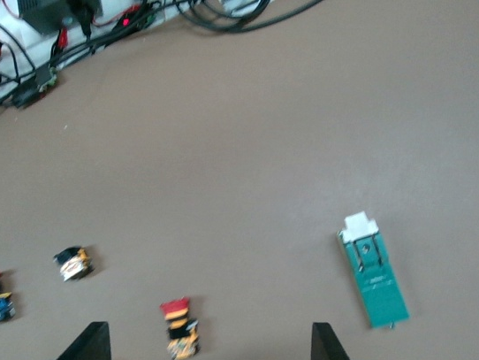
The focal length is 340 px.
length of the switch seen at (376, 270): 0.13 m
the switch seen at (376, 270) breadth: 0.04 m
